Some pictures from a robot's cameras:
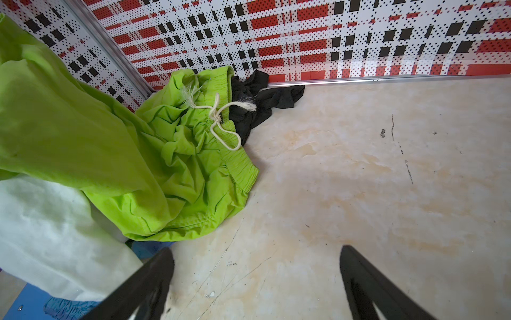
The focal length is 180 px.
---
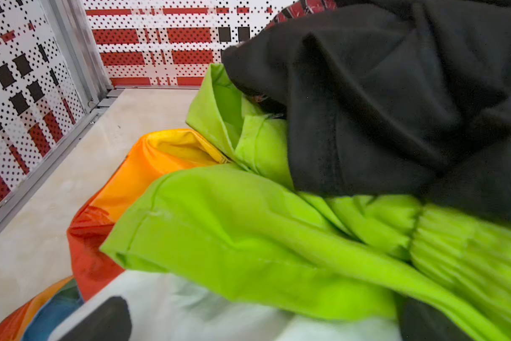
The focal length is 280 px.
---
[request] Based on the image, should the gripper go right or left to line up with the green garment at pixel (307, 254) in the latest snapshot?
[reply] Right
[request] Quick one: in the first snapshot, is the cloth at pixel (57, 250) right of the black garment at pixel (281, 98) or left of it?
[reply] Left
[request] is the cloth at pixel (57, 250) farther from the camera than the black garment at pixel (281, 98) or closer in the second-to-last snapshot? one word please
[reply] Closer
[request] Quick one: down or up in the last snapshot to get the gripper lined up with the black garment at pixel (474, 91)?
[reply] Up
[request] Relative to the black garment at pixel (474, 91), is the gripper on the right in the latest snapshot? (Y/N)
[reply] N
